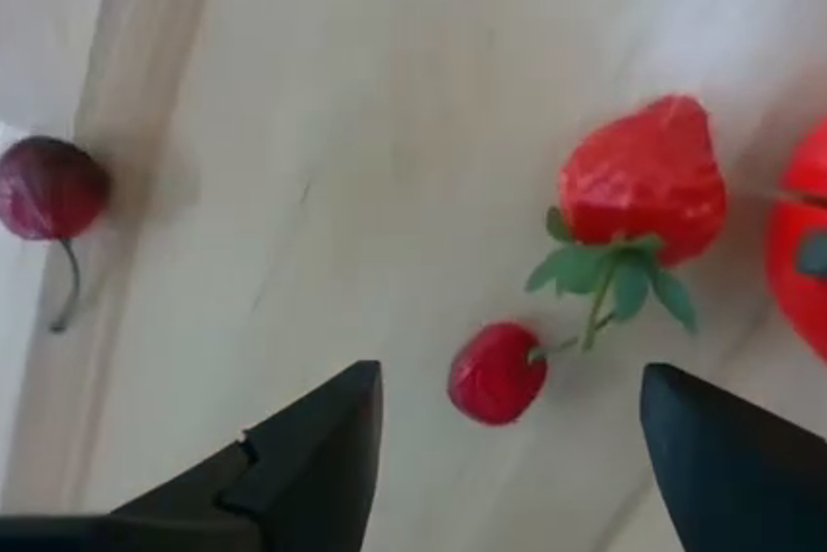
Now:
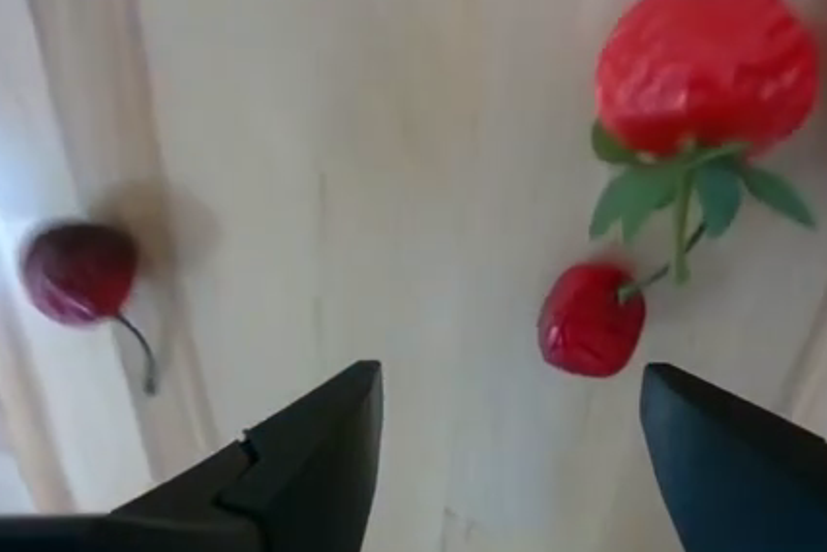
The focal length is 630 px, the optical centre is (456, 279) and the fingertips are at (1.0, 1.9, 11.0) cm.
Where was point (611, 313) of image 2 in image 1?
[518, 369]
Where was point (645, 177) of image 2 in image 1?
[582, 252]
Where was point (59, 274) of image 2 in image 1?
[34, 183]
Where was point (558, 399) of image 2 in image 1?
[451, 440]
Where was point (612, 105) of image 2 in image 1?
[573, 190]
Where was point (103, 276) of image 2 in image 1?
[74, 200]
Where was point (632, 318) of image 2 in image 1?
[534, 378]
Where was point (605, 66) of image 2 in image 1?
[574, 160]
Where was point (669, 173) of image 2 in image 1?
[601, 253]
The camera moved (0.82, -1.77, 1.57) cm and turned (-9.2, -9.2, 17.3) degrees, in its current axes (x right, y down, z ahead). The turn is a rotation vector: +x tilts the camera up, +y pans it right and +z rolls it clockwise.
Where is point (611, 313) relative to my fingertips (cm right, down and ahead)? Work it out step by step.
Same point in image 1: (518, 369)
Lens distortion: small
Without the rotation = (518, 369) rotated by (9.2, 9.2, -17.3) degrees = (630, 231)
Disparity in y = 231 − 313 = -82 px
Pixels from centre = 231 − 279 = -48 px
Depth = (focal length × move down − pixels from centre × move ahead) / disparity = (630 × (-1.77) − (-48) × 1.57) / (-82) = (-1115.1 − (-75.36)) / (-82) = -1039.74 / (-82) = 12.7 cm
Right of the camera = (x − centre x) × depth / focal length = (611 − 456) × 12.7 / 630 = 3.1 cm
Down from the camera = (y − centre y) × depth / focal length = (313 − 279) × 12.7 / 630 = 0.7 cm
From the fingertips = (right, down, depth) − fingertips = (3.1, 0.7, 12.7) − (1.0, 1.9, 11.0) = (2.1, -1.2, 1.7) cm
If I closed now, would that point be between the fingertips? no
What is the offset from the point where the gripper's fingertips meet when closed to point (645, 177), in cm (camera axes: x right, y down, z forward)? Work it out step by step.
Same point in image 1: (582, 252)
Lens distortion: small
Without the rotation = (582, 252) rotated by (9.2, 9.2, -17.3) degrees = (664, 92)
Disparity in y = 92 − 177 = -85 px
Pixels from centre = 92 − 279 = -187 px
Depth = (focal length × move down − pixels from centre × move ahead) / disparity = (630 × (-1.77) − (-187) × 1.57) / (-85) = (-1115.1 − (-293.59)) / (-85) = -821.51 / (-85) = 9.7 cm
Right of the camera = (x − centre x) × depth / focal length = (645 − 456) × 9.7 / 630 = 2.9 cm
Down from the camera = (y − centre y) × depth / focal length = (177 − 279) × 9.7 / 630 = -1.6 cm
From the fingertips = (right, down, depth) − fingertips = (2.9, -1.6, 9.7) − (1.0, 1.9, 11.0) = (1.9, -3.5, -1.3) cm
If I closed now, would that point be between the fingertips? no
